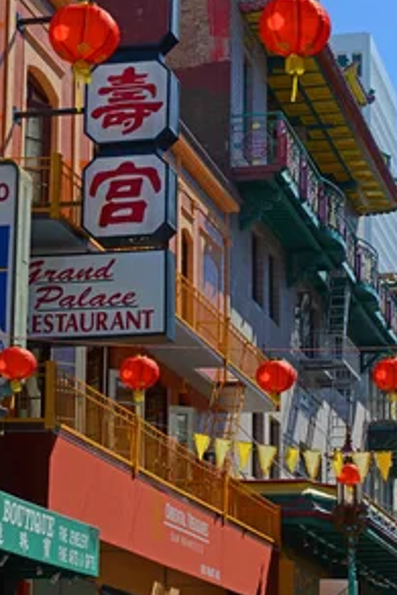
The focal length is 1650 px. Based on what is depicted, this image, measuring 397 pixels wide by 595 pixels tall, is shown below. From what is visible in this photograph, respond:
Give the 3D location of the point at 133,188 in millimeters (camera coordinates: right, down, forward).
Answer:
(-879, -1470, 22300)

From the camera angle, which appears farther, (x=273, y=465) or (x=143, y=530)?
(x=273, y=465)

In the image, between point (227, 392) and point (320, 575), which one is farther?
point (320, 575)

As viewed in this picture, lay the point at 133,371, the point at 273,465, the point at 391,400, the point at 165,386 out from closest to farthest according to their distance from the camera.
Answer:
the point at 133,371, the point at 165,386, the point at 273,465, the point at 391,400

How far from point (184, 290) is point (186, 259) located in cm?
157

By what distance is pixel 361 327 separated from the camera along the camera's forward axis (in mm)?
44994

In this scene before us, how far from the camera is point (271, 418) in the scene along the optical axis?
1436 inches

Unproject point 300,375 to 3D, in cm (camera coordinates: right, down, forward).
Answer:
(243, 187, 3952)

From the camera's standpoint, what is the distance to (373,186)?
4463cm

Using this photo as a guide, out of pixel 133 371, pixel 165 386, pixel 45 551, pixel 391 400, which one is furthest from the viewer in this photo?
pixel 391 400

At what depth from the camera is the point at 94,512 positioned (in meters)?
22.2

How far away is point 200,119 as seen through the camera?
34.7 meters

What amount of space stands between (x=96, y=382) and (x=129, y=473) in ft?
10.1

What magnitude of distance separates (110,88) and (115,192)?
1.91 metres

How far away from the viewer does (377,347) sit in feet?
152

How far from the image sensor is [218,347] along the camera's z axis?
99.5 feet

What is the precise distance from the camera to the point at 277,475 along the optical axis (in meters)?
37.1

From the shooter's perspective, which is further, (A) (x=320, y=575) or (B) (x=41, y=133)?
(A) (x=320, y=575)

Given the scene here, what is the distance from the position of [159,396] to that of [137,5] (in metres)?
7.74

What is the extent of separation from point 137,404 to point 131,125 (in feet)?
13.3

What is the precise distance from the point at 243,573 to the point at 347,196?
1666 cm

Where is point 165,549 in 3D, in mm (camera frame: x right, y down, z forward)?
(-501, 3864, 25429)

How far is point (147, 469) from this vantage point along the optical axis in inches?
990
